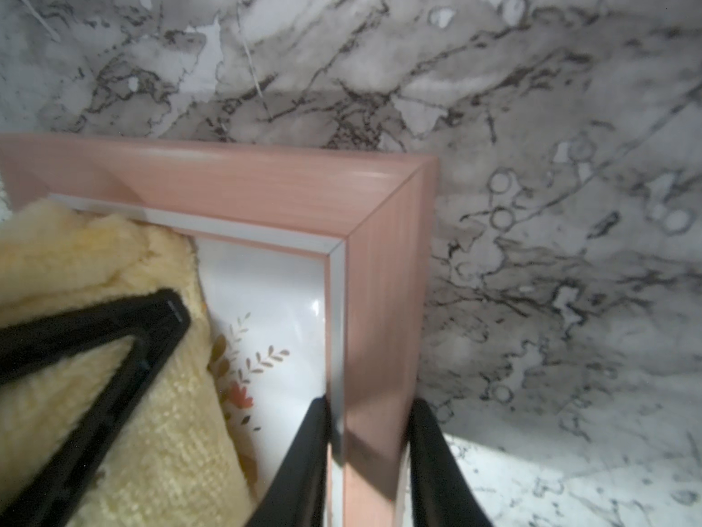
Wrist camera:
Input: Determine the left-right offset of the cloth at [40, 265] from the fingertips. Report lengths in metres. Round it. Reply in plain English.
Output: The left-right offset of the cloth at [40, 265] with respect to the end effector is 0.08 meters left.
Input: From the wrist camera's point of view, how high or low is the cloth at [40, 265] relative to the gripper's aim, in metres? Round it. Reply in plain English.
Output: In the gripper frame, the vertical correction needed to align with the cloth at [40, 265] is 0.05 meters up.
